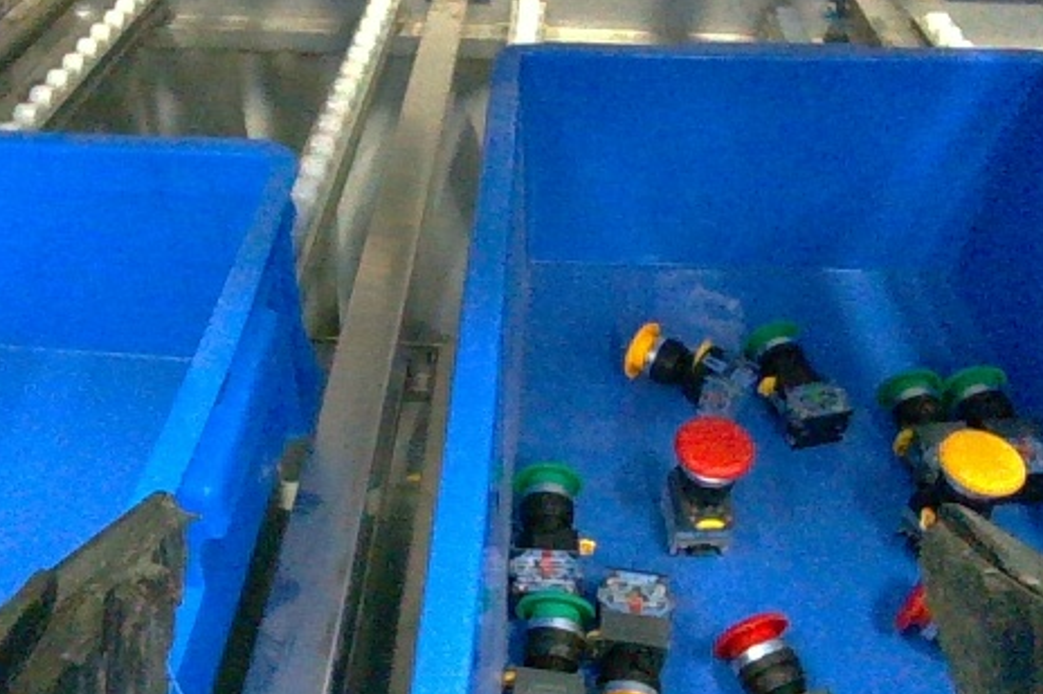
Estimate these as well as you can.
the red button at (713, 448) physical width = 41 mm
the yellow button at (978, 463) camera distance = 467 mm
Euclidean distance the red button at (713, 448) to the yellow button at (978, 463) = 139 mm
